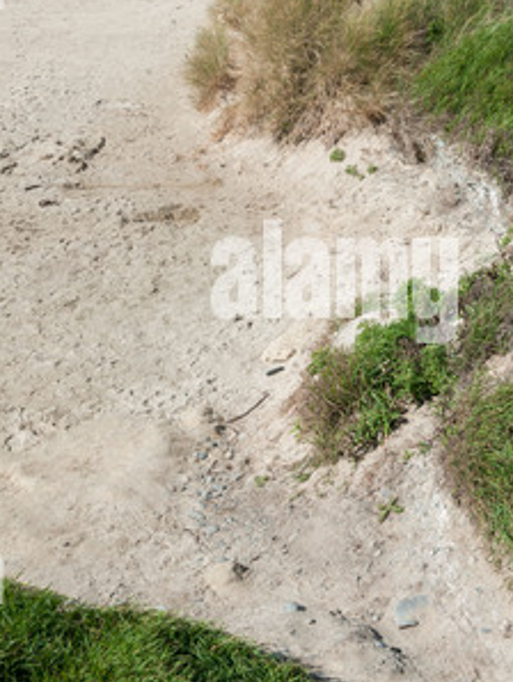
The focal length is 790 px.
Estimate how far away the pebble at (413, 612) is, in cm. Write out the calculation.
Opposite edges: (411, 595), (411, 627)
Actual size ≈ 13.7 cm
Apparent size = 627 - 595 = 32 px
Distance = focal length × actual size / apparent size = 790 × 13.7 / 32 = 338.2 cm
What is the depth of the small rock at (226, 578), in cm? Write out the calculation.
Opposite edges: (205, 584), (248, 566)
Actual size ≈ 21.4 cm
Apparent size = √((248 - 205)² + (584 - 566)²) = 47 px
Distance = focal length × actual size / apparent size = 790 × 21.4 / 47 = 359.7 cm
